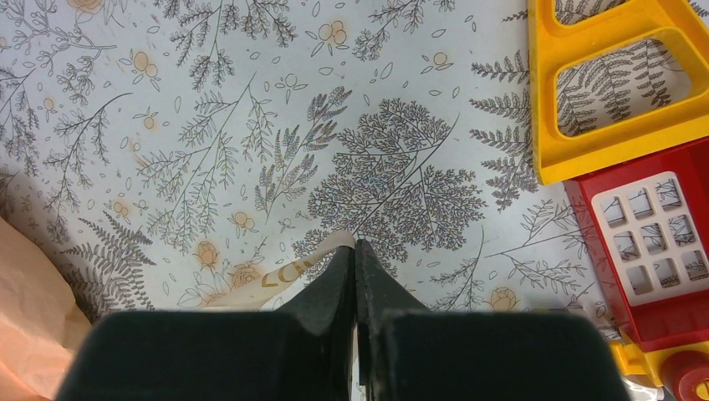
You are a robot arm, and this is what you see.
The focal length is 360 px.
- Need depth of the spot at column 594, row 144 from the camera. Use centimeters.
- Roughly 18 centimeters.
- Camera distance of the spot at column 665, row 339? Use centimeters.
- About 19 centimeters from the camera.
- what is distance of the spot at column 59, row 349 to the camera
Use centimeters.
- Roughly 26 centimeters from the viewpoint.
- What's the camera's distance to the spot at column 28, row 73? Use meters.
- That's 0.27 meters.
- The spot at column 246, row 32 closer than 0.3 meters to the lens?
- Yes
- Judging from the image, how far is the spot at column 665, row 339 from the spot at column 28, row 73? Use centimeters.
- About 46 centimeters apart.
